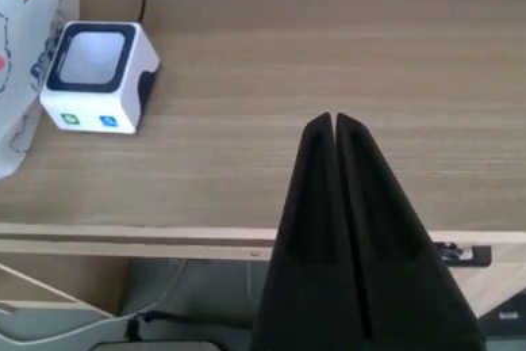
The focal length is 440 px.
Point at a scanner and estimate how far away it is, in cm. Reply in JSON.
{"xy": [96, 75], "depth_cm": 46.7}
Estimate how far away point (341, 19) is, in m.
0.57
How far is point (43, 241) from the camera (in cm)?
53.3
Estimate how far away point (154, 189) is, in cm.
45.6
